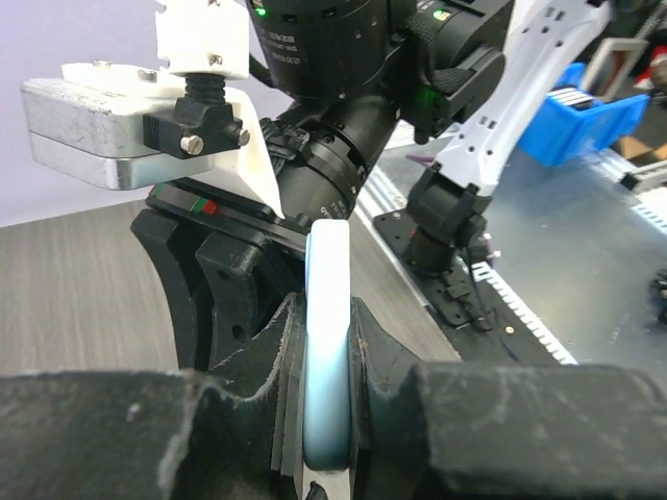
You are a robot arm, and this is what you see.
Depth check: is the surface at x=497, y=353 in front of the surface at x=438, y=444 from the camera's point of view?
No.
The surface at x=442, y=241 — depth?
46.8 centimeters.
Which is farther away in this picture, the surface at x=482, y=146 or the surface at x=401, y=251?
The surface at x=401, y=251.
